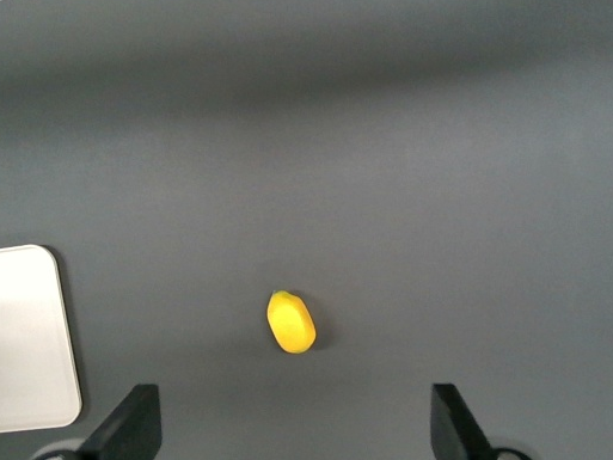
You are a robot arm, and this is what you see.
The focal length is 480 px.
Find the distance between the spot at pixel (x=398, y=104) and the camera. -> The camera is separated from the spot at pixel (x=398, y=104) by 22.0 inches.
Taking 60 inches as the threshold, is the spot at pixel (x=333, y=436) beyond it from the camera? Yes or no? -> No.
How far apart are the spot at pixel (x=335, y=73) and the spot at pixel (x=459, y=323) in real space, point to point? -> Going straight from the spot at pixel (x=335, y=73) to the spot at pixel (x=459, y=323) covers 13.3 inches.
